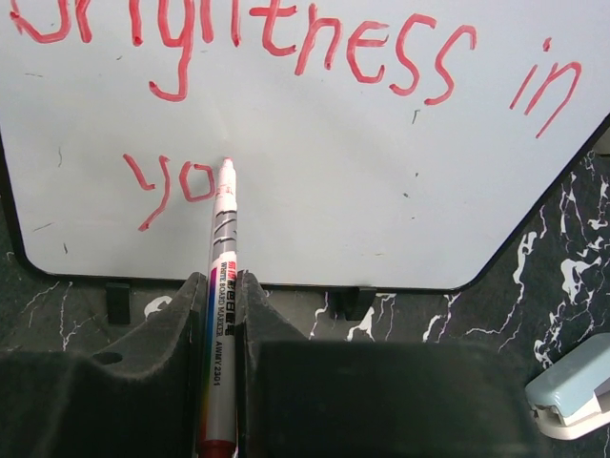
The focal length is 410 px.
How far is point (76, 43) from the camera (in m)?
0.157
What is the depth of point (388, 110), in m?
0.190
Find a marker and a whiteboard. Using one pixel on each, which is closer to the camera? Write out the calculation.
Marker: pixel (218, 414), depth ≈ 10.7 cm
Whiteboard: pixel (401, 114), depth ≈ 19.2 cm
Compare the depths: 10.7 < 19.2
Closer: marker
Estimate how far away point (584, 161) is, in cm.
39.1
